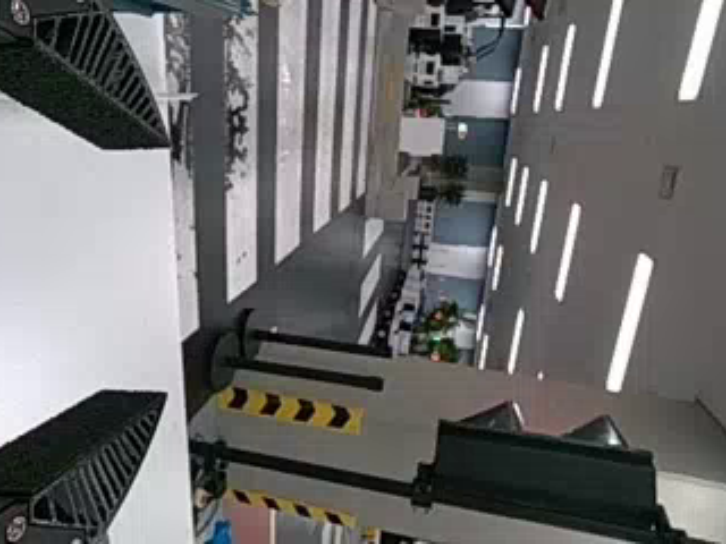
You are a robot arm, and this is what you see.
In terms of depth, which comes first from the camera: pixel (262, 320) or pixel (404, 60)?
pixel (262, 320)

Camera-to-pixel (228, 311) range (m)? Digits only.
2.66

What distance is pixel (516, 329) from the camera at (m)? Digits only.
9.22

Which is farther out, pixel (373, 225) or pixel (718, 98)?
pixel (373, 225)

